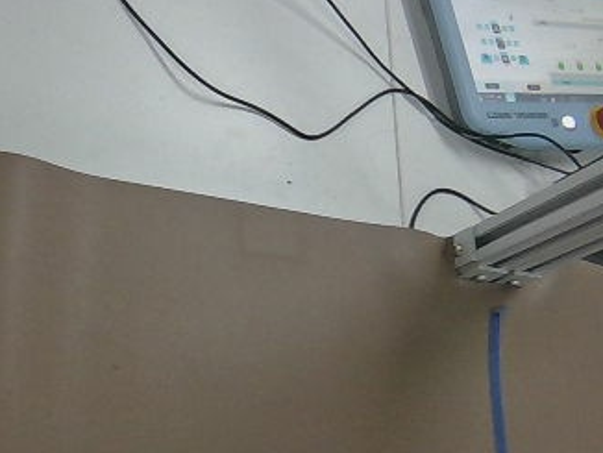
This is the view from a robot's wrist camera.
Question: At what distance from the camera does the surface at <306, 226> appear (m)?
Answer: 0.572 metres

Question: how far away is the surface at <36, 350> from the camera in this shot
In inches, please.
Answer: 18.0 inches

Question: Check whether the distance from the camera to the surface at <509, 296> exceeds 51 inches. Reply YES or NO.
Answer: NO

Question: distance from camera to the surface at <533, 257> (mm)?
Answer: 586 millimetres

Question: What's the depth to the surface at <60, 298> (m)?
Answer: 0.474 metres

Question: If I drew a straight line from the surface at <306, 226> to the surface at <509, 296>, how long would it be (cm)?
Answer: 17.3 centimetres

